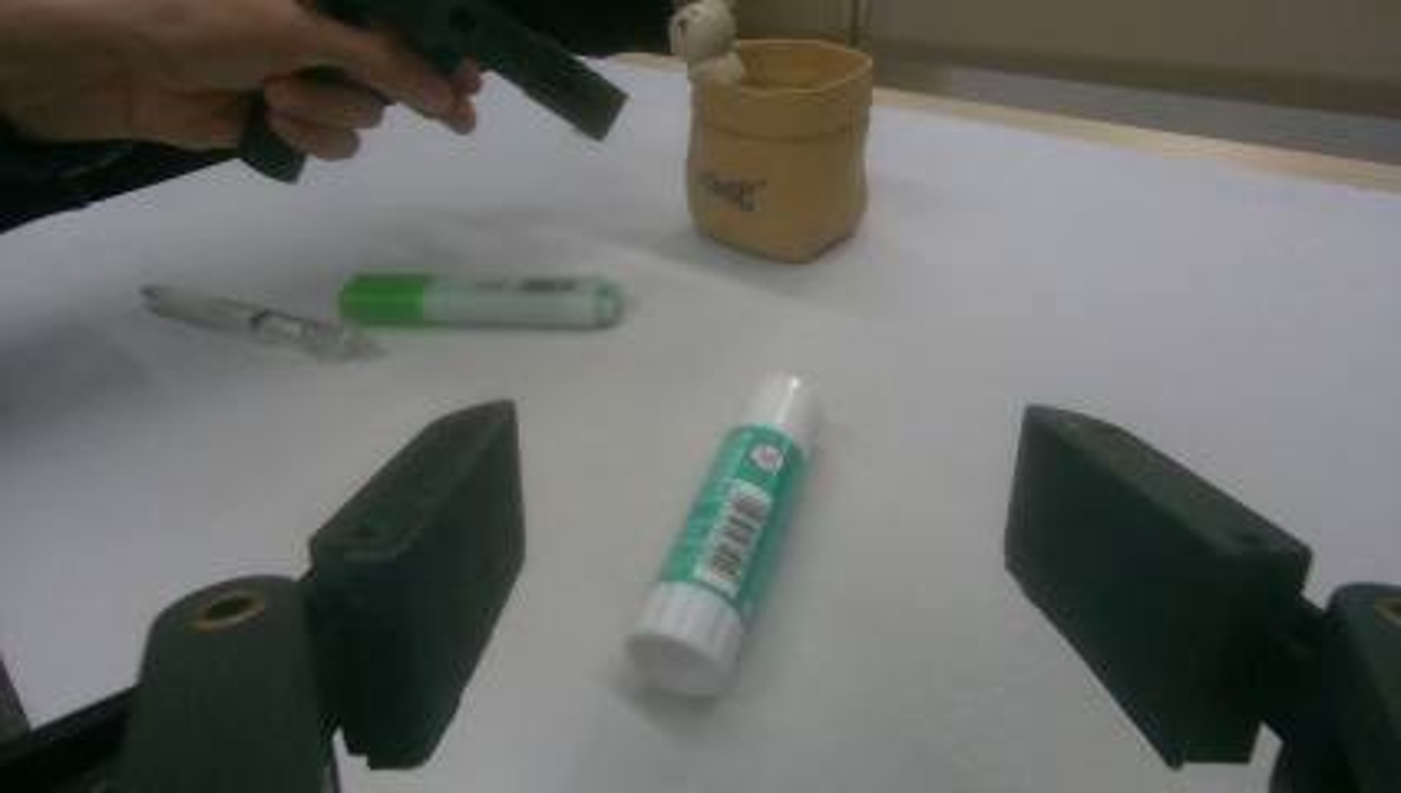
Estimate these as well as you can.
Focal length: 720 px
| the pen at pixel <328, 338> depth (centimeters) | 30 |
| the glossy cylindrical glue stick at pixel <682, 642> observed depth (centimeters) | 16 |
